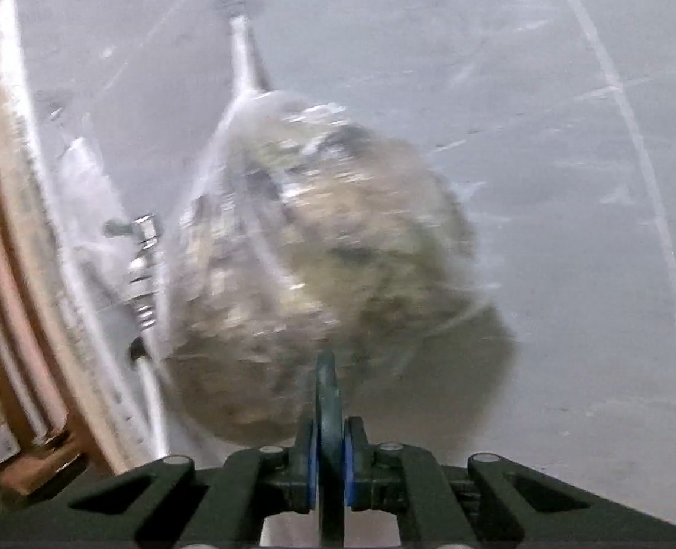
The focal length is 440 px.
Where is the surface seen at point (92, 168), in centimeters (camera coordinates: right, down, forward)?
(-31.6, -14.6, 49.6)

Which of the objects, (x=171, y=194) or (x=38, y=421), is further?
(x=38, y=421)

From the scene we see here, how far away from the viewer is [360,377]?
0.29 meters

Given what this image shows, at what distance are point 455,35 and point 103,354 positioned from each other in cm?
56.0

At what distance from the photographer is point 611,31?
0.777ft

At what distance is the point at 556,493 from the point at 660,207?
286 mm

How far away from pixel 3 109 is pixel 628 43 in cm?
75.5

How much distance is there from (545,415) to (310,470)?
32.7 cm

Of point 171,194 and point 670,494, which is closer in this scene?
point 670,494

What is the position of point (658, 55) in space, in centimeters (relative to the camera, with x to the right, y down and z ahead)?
(22.9, -16.6, 22.3)

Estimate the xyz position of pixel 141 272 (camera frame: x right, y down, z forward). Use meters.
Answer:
(-0.209, -0.006, 0.434)

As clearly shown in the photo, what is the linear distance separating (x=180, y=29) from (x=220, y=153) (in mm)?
243

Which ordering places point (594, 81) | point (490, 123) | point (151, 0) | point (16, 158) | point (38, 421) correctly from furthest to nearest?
1. point (38, 421)
2. point (16, 158)
3. point (151, 0)
4. point (490, 123)
5. point (594, 81)

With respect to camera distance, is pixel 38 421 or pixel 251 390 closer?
pixel 251 390

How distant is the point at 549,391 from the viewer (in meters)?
0.34

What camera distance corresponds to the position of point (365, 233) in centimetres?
25.7

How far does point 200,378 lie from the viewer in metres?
0.30

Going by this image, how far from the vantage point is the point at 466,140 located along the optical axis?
0.32 m

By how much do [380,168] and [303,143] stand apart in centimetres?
5.2

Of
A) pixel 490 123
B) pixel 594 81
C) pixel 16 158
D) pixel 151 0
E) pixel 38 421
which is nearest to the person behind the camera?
pixel 594 81

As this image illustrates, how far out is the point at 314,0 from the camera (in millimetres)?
349

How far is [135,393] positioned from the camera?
55.0 centimetres

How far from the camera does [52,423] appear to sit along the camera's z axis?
1.28 m
